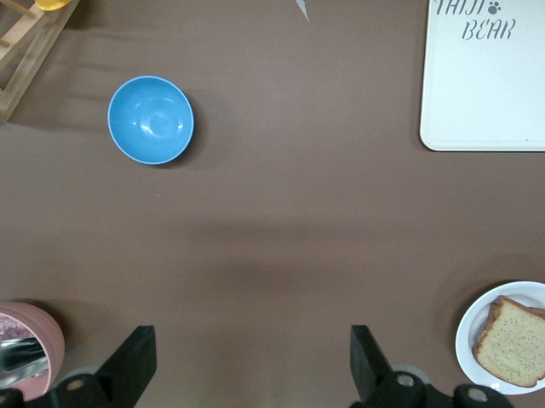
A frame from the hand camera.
Can you work out the 3D position of the bread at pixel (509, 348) relative to the camera? Please use x right, y down, z forward and give the numbers in inches.
Answer: (16.2, 9.7, 22.5)
